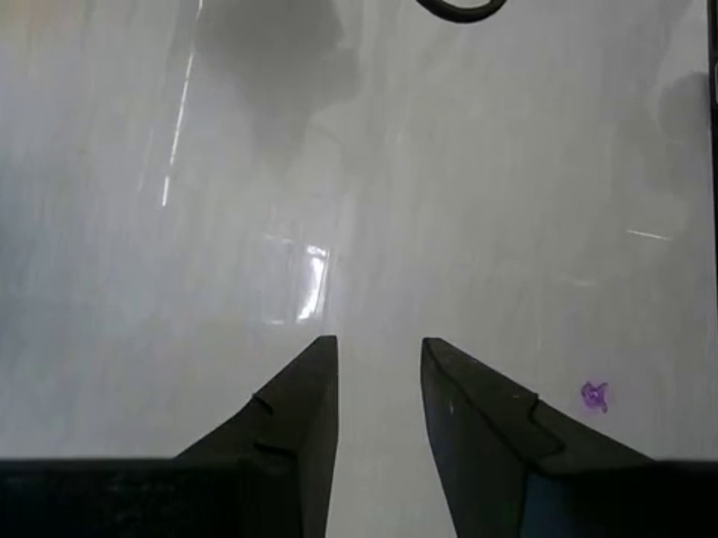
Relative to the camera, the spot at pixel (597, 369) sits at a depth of 358mm.
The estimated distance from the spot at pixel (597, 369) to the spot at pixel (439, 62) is 253mm.
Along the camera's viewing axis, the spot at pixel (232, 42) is 316mm out.
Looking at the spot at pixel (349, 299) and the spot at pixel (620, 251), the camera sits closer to the spot at pixel (349, 299).
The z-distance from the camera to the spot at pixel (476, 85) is 362mm.
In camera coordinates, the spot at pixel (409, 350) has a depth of 321mm.
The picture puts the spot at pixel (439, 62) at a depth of 356mm.
